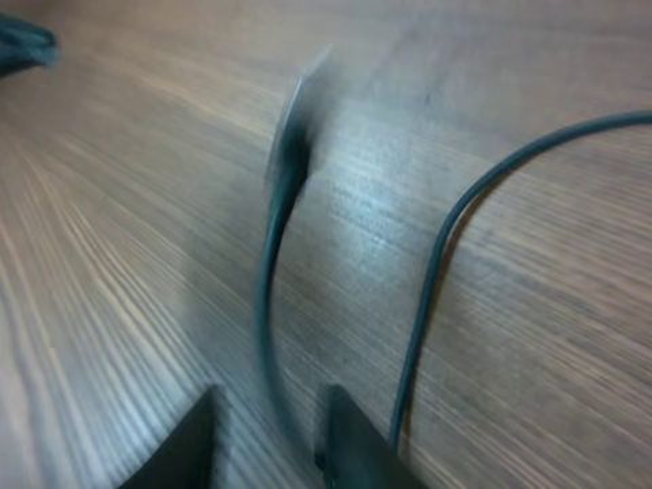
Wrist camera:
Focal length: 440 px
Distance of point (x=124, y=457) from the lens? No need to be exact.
Approximately 24 centimetres.
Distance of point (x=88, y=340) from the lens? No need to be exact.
Approximately 29 centimetres.
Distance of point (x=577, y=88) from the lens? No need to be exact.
Approximately 20 centimetres.
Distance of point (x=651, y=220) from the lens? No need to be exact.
Approximately 17 centimetres.
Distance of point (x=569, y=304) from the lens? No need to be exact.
Approximately 17 centimetres.
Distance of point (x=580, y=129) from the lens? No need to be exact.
Approximately 20 centimetres.
